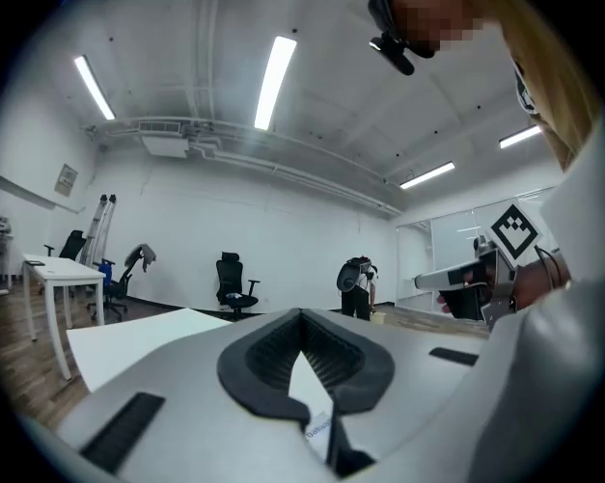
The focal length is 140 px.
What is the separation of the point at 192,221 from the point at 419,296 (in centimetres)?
529.4

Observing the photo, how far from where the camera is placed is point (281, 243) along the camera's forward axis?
109.09 inches

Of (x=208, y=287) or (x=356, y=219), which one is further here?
(x=356, y=219)

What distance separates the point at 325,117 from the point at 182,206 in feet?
9.904

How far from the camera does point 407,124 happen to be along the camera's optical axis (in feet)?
6.395

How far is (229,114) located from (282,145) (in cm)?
112.1

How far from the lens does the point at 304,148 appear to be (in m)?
2.602

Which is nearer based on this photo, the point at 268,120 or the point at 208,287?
the point at 268,120

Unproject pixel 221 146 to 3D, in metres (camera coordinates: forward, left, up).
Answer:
(2.023, 1.384, 1.642)

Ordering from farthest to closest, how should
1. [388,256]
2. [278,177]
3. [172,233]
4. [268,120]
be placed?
[388,256] > [278,177] > [172,233] > [268,120]

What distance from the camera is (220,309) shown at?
2161mm

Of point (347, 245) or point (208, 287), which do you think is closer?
point (208, 287)

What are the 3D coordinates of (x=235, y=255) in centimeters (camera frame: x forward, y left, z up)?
(232.6, 112.8, -24.8)

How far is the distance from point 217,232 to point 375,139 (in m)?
3.610

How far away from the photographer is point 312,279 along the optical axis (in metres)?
2.955

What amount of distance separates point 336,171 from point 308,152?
1.001 metres

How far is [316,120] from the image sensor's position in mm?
2206

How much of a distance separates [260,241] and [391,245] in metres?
3.879

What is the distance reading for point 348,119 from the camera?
2.123 meters

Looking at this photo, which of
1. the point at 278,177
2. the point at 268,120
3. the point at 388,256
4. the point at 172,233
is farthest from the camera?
the point at 388,256

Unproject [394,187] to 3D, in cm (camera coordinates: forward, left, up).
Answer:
(368.2, -266.1, 155.9)

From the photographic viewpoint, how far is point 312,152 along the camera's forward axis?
266.5cm

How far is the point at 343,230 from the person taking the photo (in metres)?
3.402
